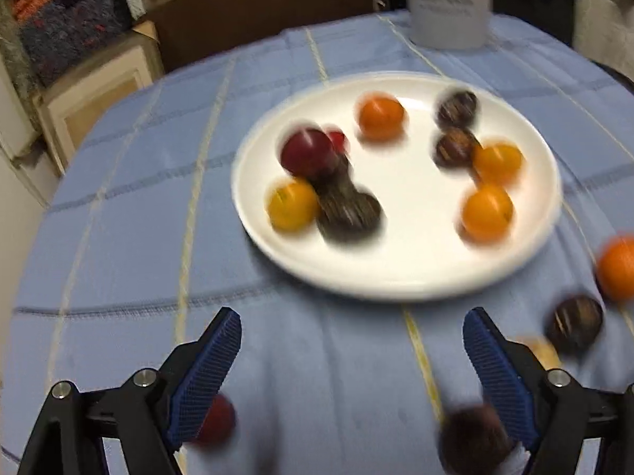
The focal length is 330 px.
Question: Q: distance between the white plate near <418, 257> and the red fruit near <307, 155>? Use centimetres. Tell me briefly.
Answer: That's roughly 10.0 cm.

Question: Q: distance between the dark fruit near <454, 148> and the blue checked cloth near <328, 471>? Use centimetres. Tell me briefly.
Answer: That's roughly 24.1 cm.

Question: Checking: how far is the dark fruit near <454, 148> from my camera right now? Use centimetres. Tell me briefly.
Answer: The depth is 24.6 cm.

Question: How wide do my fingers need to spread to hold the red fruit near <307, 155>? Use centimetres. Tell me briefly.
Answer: Looks like 3.8 cm.

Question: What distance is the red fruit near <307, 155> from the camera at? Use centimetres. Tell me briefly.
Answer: Its depth is about 21.2 cm.

